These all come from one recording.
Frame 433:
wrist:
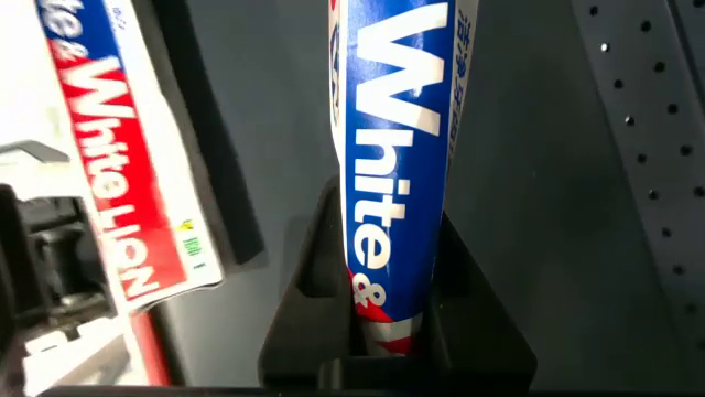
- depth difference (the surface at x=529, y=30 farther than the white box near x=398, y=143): 16.9 centimeters
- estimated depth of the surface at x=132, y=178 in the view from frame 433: 12.6 centimeters
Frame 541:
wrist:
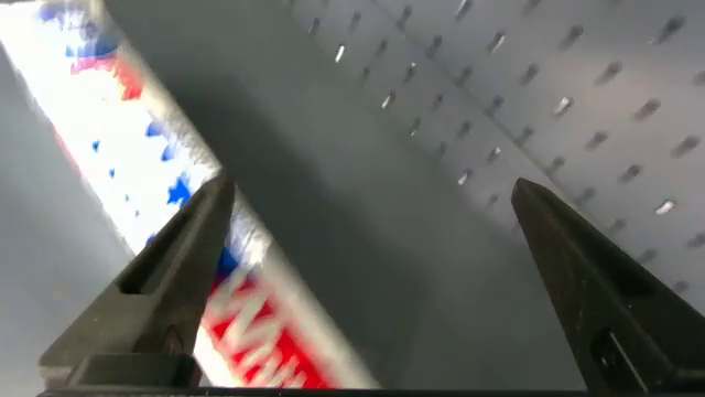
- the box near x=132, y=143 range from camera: 13.1 centimeters
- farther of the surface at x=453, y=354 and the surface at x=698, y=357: The surface at x=453, y=354
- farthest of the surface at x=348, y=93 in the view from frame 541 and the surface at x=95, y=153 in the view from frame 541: The surface at x=348, y=93 in the view from frame 541
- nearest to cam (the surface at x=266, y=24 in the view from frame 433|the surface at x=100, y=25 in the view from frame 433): The surface at x=100, y=25 in the view from frame 433
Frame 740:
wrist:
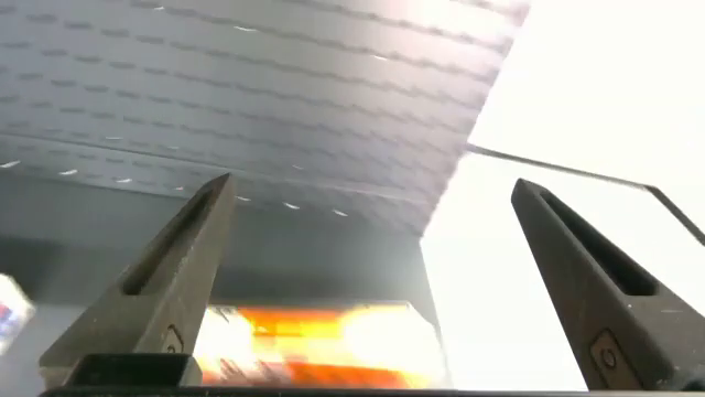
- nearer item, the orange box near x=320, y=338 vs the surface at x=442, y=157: The orange box near x=320, y=338
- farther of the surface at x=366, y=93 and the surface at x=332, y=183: The surface at x=332, y=183
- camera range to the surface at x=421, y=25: 26.5 centimeters
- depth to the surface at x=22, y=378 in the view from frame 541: 12.6 centimeters
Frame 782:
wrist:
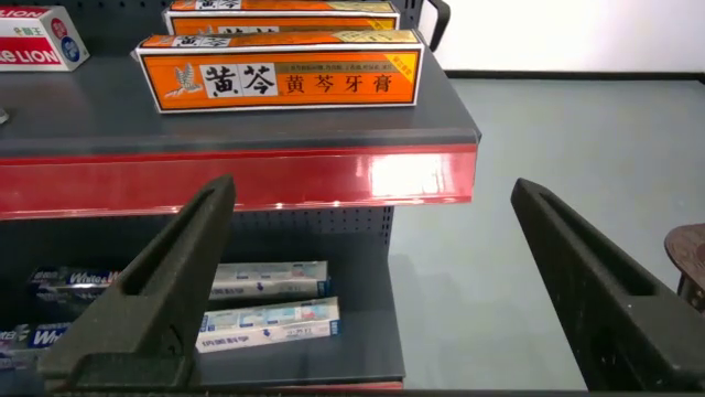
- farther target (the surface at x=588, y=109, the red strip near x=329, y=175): The surface at x=588, y=109
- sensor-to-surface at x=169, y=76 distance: 25.3 centimeters
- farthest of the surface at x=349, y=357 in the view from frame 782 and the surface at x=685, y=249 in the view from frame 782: The surface at x=349, y=357 in the view from frame 782
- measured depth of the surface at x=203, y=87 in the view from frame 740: 29.6 centimeters
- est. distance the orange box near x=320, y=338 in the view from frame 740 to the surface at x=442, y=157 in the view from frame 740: 20.2 centimeters
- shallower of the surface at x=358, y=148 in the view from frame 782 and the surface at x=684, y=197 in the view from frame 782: The surface at x=358, y=148 in the view from frame 782
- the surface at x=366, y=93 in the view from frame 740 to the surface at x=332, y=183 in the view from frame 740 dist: 10.3 centimeters
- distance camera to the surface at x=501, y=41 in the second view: 18.7 centimeters
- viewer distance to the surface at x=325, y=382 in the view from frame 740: 24.9 centimeters
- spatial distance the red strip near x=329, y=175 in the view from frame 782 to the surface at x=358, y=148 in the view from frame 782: 2.8 centimeters
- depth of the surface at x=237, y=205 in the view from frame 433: 18.4 centimeters
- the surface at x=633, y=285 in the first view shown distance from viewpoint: 22.6 centimeters
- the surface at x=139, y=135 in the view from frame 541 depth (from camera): 13.1 centimeters
